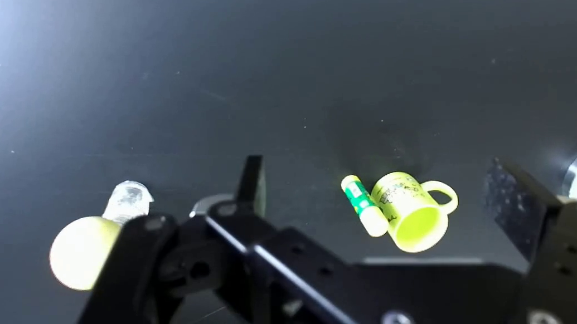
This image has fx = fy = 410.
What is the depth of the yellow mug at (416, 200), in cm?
61.8
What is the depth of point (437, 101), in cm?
63.1
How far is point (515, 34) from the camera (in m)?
0.615
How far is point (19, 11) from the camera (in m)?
0.446
